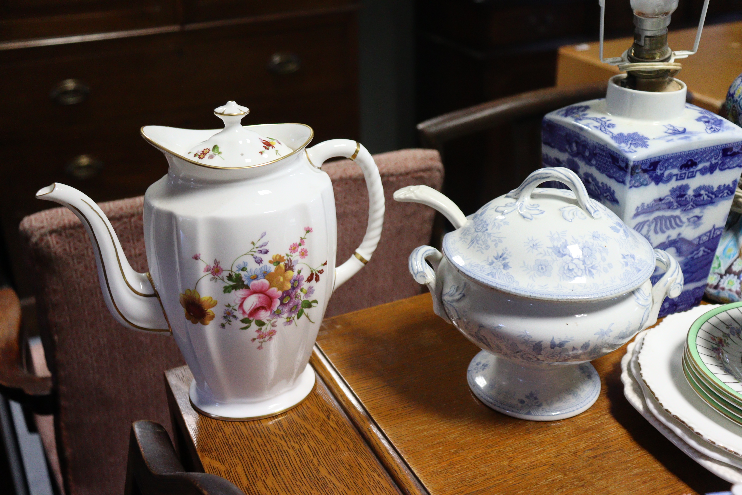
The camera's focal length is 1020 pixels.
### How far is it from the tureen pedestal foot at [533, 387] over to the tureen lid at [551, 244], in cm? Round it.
13cm.

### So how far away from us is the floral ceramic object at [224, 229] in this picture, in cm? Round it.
69cm.

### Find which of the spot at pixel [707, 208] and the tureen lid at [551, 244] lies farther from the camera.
The spot at pixel [707, 208].

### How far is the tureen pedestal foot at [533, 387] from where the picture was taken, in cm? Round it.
75cm.

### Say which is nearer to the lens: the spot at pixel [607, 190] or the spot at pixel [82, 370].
The spot at pixel [607, 190].

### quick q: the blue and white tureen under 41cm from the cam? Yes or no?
No.

